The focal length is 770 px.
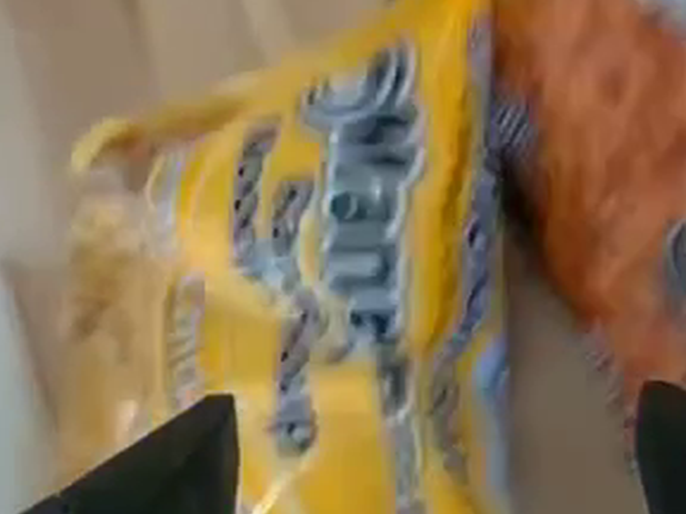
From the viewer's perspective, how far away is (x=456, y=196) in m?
0.138

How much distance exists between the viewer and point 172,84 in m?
0.232

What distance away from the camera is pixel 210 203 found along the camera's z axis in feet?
0.489

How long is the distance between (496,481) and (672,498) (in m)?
0.048

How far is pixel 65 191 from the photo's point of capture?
24.4 centimetres

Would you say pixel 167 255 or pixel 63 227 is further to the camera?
pixel 63 227

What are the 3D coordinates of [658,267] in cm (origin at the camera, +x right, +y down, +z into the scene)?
(5.1, 0.2, 12.3)

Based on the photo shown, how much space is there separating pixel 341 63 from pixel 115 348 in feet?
0.248

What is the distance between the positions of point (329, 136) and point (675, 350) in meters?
0.068

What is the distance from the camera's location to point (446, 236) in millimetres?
136

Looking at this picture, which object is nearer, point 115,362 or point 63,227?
point 115,362

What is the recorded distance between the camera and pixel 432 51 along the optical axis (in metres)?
0.142

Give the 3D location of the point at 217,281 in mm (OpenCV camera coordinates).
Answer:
(-24, 5, 147)

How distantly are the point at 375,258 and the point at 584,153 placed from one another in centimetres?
4.1

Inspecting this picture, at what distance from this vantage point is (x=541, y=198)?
13.9cm

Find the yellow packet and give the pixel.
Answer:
(337,391)

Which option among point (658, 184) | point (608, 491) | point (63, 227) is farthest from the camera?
point (63, 227)

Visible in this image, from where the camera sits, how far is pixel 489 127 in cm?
14.7
